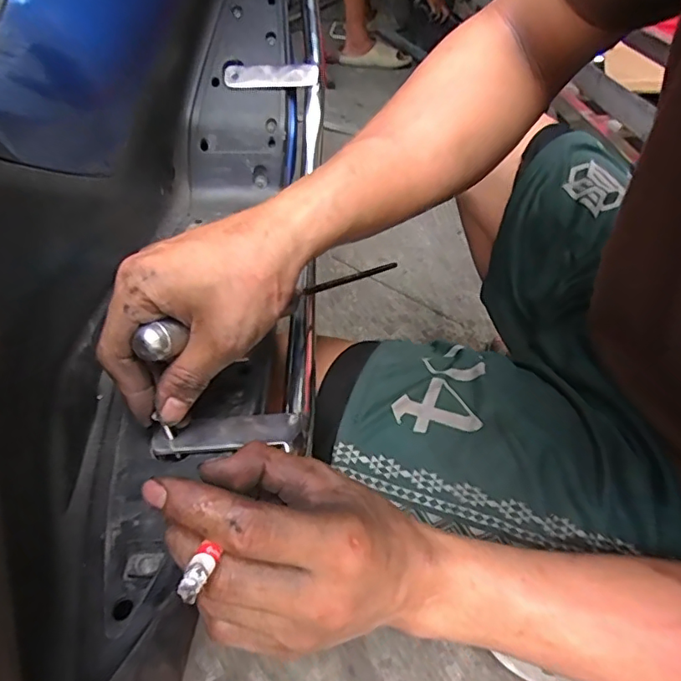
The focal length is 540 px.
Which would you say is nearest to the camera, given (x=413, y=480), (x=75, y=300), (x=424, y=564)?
(x=424, y=564)

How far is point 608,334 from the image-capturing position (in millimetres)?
379

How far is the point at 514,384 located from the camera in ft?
1.342

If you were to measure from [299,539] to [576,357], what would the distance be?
0.308m

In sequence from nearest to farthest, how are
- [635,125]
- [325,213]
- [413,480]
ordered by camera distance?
[325,213] < [413,480] < [635,125]

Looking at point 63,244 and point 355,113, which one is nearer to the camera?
point 63,244

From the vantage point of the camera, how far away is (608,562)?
289 mm

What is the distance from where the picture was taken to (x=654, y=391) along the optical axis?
0.361 m

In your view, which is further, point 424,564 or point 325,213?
point 325,213

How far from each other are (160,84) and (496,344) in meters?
0.677

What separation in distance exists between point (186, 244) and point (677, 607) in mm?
308

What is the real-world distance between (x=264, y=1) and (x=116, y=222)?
1.159 ft

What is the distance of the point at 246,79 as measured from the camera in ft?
1.906

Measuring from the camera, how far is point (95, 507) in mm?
274

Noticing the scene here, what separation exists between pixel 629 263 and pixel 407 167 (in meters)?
0.151

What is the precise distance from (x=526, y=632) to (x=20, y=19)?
0.538 metres

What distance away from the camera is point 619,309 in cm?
35.7

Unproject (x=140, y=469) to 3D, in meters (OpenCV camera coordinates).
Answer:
(-0.111, 0.072, 0.298)

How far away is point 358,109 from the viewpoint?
1855 millimetres

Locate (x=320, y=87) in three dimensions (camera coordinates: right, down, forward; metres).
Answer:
(-0.023, -0.279, 0.592)

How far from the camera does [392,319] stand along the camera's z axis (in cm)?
102.4

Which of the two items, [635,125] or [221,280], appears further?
[635,125]

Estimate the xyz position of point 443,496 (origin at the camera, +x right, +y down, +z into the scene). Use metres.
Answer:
(0.073, 0.111, 0.378)
